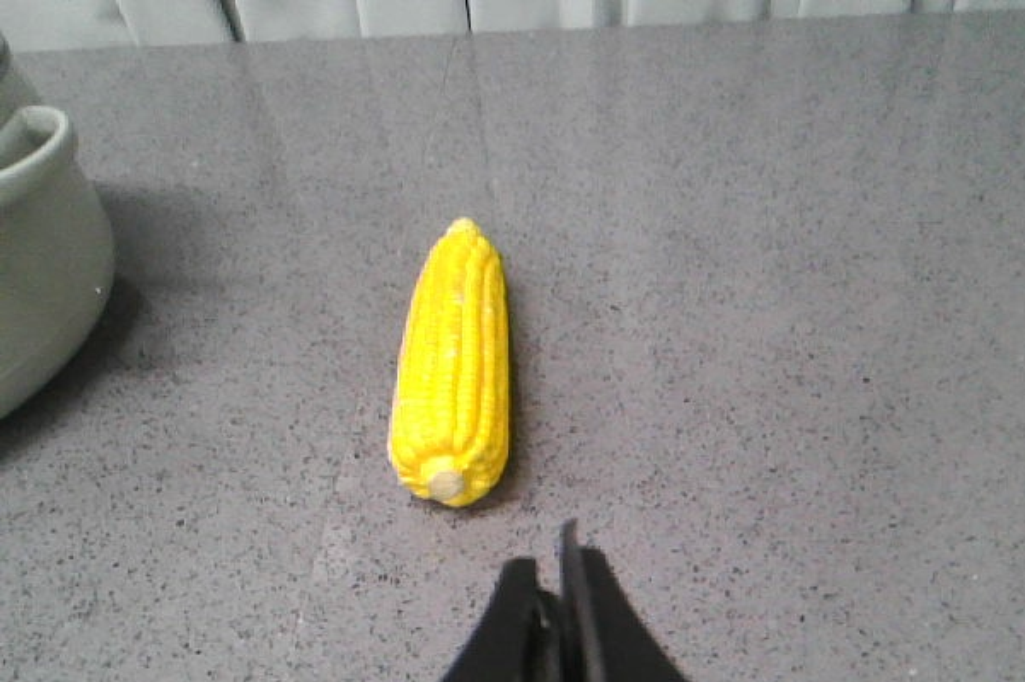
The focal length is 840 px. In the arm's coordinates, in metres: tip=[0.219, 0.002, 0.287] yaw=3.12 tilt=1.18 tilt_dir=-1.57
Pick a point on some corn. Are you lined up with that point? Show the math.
Corn: at (451, 367)
Spot straight below the gripper: below the image
Offset right in the image ≈ -0.050 m
Offset up in the image ≈ 0.195 m
Image right, in the arm's axes = (cos(yaw), sin(yaw)) = (cos(3.12), sin(3.12)) = (-1.000, 0.022)
Image up, in the arm's axes = (-sin(yaw), cos(yaw)) = (-0.022, -1.000)
Move = offset right * image right + offset up * image up = -0.050 * (-1.000, 0.022) + 0.195 * (-0.022, -1.000) = (0.046, -0.196) m
Goal = tip + move = (0.219, 0.002) + (0.046, -0.196) = (0.265, -0.194) m
Length of the move = sqrt(0.046^2 + (-0.196)^2) = 0.201 m
Lined up (within 0.02 m)? 0.201 >= 0.02, so no
